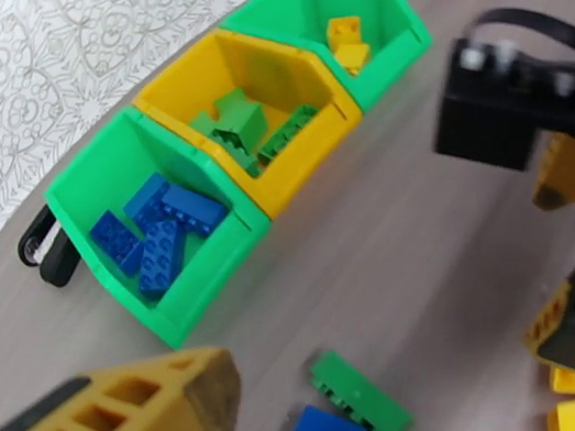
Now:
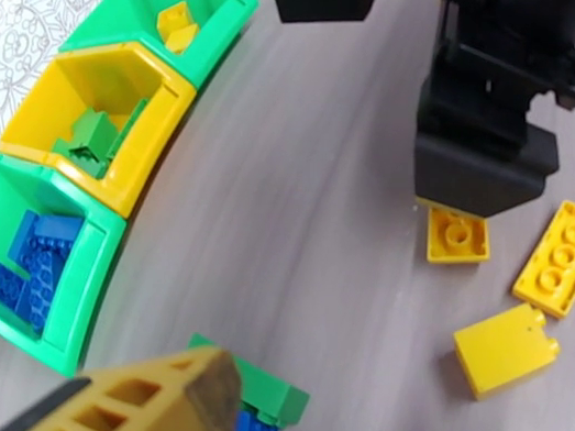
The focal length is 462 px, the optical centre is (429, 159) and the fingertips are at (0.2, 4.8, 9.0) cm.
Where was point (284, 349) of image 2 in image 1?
[403, 379]
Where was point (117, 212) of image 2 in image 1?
[266, 214]
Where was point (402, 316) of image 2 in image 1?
[510, 380]
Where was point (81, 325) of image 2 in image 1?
[203, 307]
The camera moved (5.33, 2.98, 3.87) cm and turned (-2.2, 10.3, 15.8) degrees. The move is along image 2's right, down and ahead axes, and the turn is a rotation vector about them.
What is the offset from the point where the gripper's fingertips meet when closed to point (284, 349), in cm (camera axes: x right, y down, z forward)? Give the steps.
In image 1: (403, 379)
Lens distortion: too large to triangulate
Estimated depth ≈ 23.0 cm
Right of the camera ≈ -8.1 cm
Down from the camera ≈ 10.6 cm
From the fingertips = (right, down, depth) - fingertips = (-8.1, 10.6, 23.0) - (0.2, 4.8, 9.0) = (-8.3, 5.8, 14.0) cm
Would the fingertips close on that exact spot? no
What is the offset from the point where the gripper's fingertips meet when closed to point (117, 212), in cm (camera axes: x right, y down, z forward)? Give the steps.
In image 1: (266, 214)
Lens distortion: too large to triangulate
Estimated depth ≈ 25.3 cm
Right of the camera ≈ -21.2 cm
Down from the camera ≈ 3.6 cm
From the fingertips = (right, down, depth) - fingertips = (-21.2, 3.6, 25.3) - (0.2, 4.8, 9.0) = (-21.4, -1.2, 16.3) cm
Would the fingertips close on that exact spot? no
